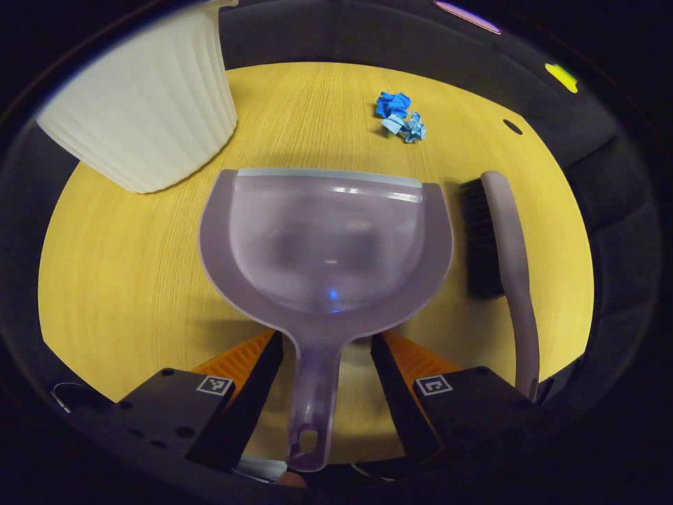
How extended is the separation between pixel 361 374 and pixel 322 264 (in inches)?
4.28

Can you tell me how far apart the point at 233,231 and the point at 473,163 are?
0.306 metres

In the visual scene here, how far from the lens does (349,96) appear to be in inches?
10.28

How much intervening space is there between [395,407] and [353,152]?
254mm

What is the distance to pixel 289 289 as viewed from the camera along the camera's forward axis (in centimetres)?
16.5

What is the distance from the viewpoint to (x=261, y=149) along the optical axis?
0.216 meters

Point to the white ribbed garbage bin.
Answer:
[145,113]

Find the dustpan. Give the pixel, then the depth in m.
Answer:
(324, 242), 0.177 m

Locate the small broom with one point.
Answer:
(506, 259)

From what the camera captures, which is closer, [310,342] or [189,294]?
[310,342]

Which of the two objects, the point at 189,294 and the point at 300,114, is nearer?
the point at 189,294

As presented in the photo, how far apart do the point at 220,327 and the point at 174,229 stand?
0.120 m

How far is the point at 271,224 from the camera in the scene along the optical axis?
17.5cm

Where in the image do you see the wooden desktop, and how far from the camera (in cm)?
[141,266], 16.6 cm

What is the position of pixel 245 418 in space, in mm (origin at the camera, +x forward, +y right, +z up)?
(69, -40, -86)

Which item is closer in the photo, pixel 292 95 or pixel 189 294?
pixel 189 294

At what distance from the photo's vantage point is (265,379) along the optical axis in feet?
0.335

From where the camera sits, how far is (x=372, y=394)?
0.154 m

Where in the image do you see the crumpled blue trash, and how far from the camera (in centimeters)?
(399, 108), 21.5 centimeters

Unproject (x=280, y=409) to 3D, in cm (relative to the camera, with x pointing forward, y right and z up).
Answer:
(14.1, -4.5, -15.2)

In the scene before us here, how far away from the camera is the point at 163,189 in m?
0.193

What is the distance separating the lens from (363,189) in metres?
0.179
